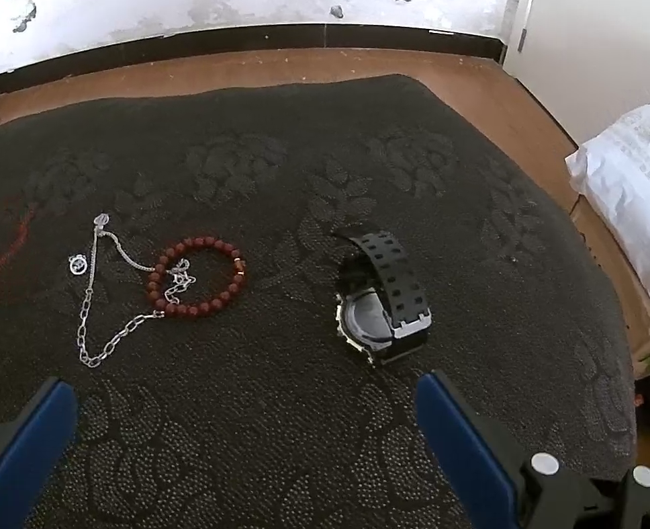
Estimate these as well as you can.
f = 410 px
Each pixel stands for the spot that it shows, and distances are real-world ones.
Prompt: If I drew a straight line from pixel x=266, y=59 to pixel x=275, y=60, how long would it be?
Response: 3.3 cm

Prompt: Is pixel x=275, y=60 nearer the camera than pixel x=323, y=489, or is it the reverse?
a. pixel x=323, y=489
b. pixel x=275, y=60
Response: a

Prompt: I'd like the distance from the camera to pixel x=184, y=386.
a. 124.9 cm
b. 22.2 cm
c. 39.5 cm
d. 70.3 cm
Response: b

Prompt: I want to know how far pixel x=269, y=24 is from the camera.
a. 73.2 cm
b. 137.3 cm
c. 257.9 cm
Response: b

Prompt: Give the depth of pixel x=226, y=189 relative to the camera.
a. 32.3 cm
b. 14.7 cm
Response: a

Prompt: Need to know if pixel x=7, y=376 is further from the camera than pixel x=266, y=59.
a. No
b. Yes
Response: a

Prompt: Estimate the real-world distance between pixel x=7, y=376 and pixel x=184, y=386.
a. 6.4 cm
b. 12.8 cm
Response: b

